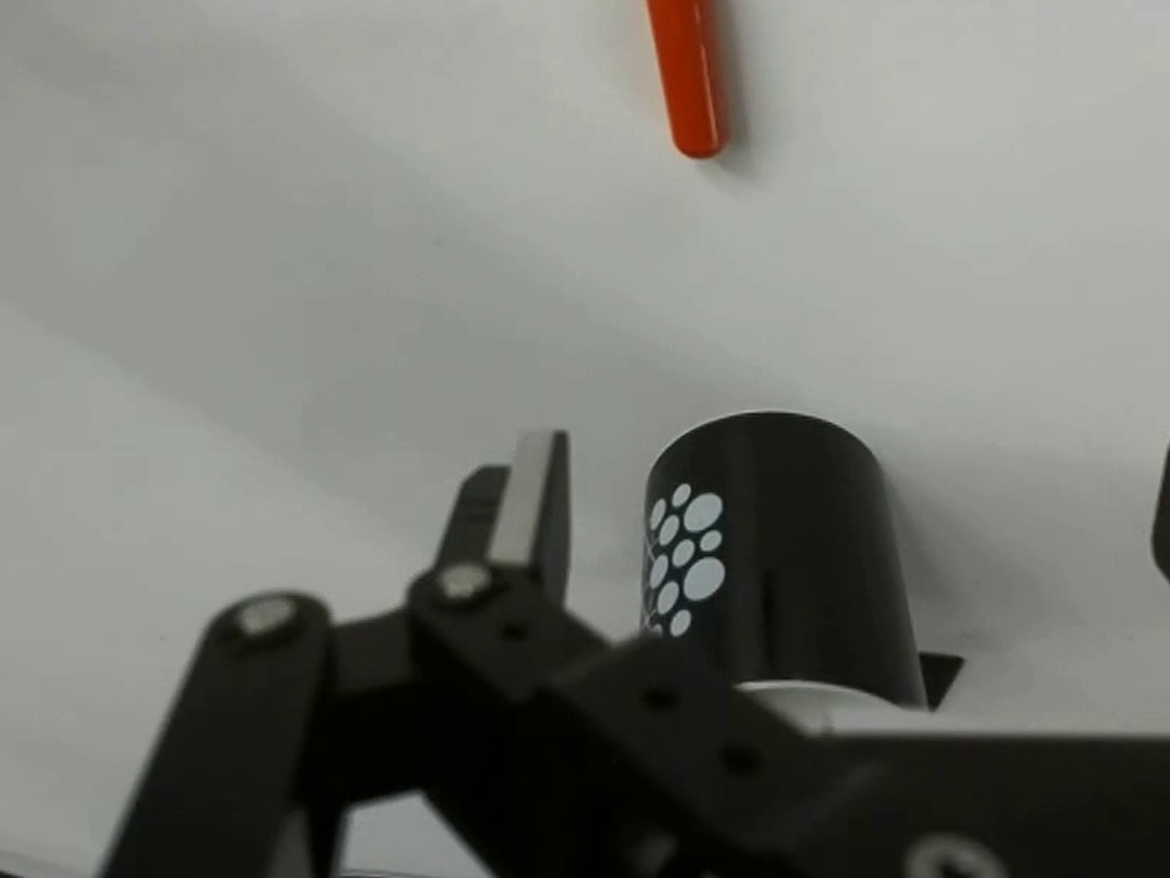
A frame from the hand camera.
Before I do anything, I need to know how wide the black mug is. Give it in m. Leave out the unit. 0.076
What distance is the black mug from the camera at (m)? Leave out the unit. 0.303
